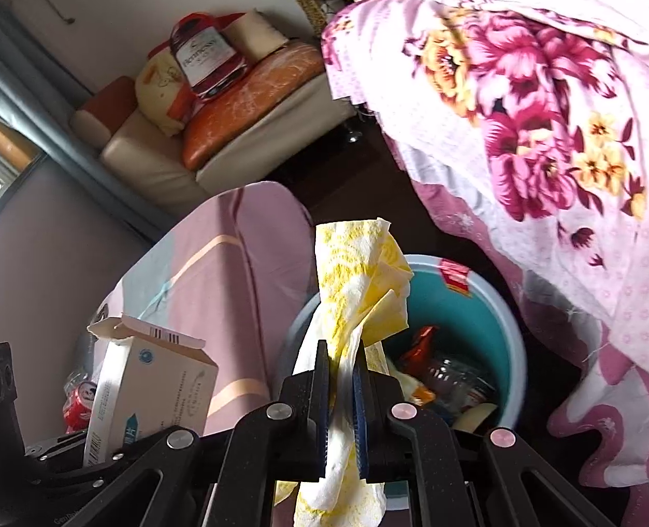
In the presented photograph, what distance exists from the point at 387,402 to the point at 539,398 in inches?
20.47

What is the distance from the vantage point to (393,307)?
12.4 centimetres

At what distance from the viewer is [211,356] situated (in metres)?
0.297

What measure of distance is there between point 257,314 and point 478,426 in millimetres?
290

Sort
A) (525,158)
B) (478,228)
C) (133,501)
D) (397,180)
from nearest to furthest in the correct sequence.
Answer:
1. (133,501)
2. (525,158)
3. (478,228)
4. (397,180)

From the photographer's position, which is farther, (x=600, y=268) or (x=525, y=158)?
(x=525, y=158)

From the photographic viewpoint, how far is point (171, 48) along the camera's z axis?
1.120 meters

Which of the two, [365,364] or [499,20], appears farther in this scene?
[499,20]

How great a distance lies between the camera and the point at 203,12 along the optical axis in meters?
1.153

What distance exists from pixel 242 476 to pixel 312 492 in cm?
6.3

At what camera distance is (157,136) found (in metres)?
1.117

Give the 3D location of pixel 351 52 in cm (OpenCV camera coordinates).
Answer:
(4.1, -35.5, 45.0)

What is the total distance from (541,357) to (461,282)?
1.144 feet

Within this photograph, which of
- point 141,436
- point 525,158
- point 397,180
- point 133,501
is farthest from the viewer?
point 397,180

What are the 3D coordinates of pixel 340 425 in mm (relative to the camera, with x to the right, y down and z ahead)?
(5, 55, 98)

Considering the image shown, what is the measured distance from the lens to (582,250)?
0.177m

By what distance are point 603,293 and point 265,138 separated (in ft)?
3.626

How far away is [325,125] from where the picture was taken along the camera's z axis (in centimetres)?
112.3

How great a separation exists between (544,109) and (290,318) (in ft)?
1.262

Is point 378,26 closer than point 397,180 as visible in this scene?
Yes

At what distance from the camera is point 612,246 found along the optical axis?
141mm

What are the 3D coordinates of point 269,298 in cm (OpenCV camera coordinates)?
(-7.2, 4.6, 40.8)

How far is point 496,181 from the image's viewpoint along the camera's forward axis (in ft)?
0.787
